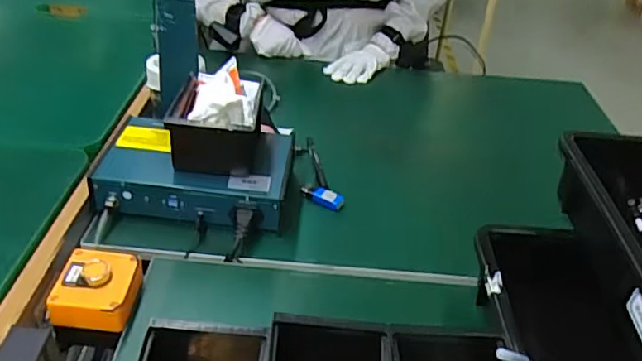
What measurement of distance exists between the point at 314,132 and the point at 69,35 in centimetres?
121.7

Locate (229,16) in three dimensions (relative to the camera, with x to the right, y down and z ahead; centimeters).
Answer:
(-18.0, -32.1, 113.5)

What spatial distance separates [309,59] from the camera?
3.812 ft

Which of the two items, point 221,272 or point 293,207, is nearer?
point 221,272

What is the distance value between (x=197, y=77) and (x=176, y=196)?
0.183 meters

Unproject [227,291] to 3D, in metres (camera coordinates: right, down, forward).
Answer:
(-0.104, 0.123, 0.644)

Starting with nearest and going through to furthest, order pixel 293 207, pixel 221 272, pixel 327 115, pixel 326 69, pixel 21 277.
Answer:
pixel 21 277 → pixel 221 272 → pixel 293 207 → pixel 327 115 → pixel 326 69

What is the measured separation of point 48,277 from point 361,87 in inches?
26.05

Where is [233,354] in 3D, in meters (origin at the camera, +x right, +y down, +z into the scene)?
(-0.081, 0.162, 0.538)

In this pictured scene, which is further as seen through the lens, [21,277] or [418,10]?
[418,10]

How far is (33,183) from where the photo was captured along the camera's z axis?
0.698 meters

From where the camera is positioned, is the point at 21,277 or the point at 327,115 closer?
the point at 21,277

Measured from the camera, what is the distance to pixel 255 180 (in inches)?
27.73

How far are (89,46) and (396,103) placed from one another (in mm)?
1139

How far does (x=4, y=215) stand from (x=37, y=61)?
1.382 m

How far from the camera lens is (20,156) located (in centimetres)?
72.7

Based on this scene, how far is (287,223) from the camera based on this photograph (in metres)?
0.725

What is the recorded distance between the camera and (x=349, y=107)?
103.9 cm

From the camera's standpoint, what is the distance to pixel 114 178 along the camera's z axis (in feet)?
2.273

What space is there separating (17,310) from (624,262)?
0.559 metres

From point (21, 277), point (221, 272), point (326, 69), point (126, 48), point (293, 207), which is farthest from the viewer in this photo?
point (126, 48)

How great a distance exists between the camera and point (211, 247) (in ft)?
2.252

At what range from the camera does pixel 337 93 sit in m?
1.047
